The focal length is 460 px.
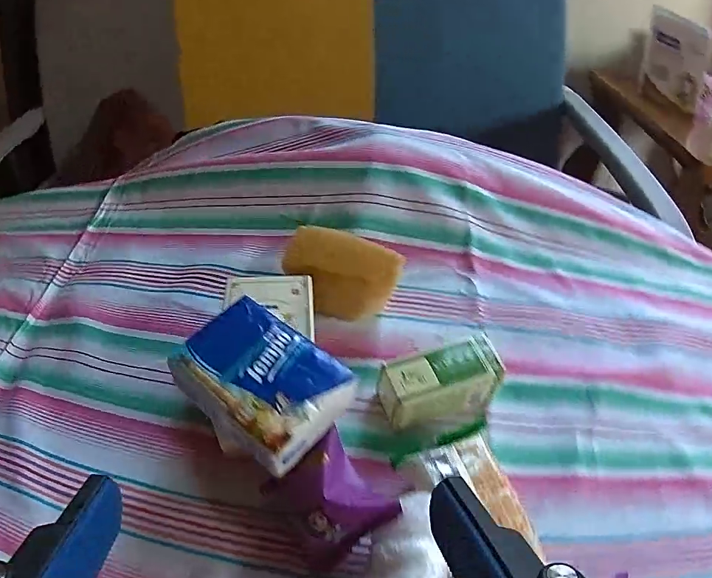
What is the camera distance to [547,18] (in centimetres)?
63.4

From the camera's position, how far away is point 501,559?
0.074 meters

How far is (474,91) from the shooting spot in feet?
2.389

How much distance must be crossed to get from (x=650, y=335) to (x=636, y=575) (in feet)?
0.560

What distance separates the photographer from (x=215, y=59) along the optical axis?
2.464 feet

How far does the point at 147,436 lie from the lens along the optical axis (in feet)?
0.757

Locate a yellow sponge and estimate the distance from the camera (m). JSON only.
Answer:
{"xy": [344, 271], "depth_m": 0.259}

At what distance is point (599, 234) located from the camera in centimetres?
34.5

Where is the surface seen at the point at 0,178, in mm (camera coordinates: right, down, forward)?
(-783, -291, 779)

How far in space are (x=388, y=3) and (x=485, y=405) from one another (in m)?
0.687

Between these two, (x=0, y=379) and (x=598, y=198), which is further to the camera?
(x=598, y=198)

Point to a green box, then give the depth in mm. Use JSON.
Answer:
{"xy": [440, 381], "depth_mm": 221}

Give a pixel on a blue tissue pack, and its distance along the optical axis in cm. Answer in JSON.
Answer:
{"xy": [268, 385], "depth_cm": 16.9}

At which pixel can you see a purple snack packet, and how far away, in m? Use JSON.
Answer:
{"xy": [330, 514], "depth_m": 0.173}

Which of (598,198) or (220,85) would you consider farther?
(220,85)

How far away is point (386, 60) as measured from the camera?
719 mm

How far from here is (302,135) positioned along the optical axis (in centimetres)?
40.2

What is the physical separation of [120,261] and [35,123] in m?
0.797

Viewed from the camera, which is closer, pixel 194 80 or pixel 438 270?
pixel 438 270

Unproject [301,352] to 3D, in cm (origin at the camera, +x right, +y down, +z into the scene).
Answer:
(-2.2, 2.6, 18.1)

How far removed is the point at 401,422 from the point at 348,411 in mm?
33
